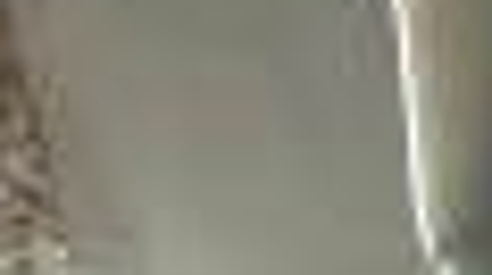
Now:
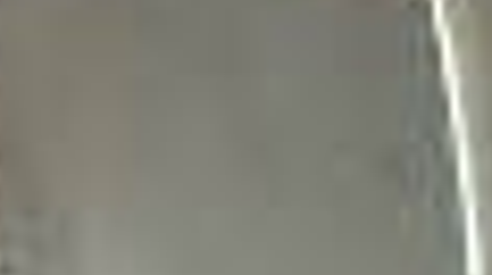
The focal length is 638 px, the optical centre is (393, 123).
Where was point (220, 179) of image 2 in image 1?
[275, 152]
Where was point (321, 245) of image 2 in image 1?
[377, 209]
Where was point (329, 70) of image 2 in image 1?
[373, 35]
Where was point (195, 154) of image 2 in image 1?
[250, 129]
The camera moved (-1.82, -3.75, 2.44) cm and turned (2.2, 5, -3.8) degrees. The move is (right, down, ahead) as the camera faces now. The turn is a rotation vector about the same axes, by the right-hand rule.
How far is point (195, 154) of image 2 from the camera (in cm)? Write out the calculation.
In image 1: (250, 129)
Lens distortion: small
Corrected for the turn = (250, 129) rotated by (-2.2, -5, 3.8) degrees = (189, 142)
Disparity in y = 142 - 154 = -12 px
Pixels from centre = 142 - 123 = 19 px
Depth = (focal length * move down - pixels from centre * move ahead) / disparity = (638 * (-3.75) - 19 * 2.44) / (-12) = (-2392.5 - 46.36) / (-12) = -2438.86 / (-12) = 203.2 cm
